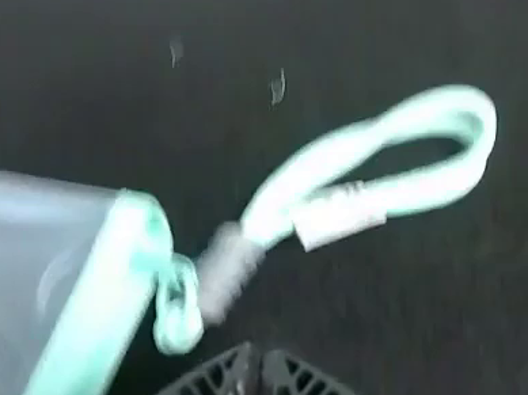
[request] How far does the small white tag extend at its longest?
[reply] Roughly 30 mm at its longest.
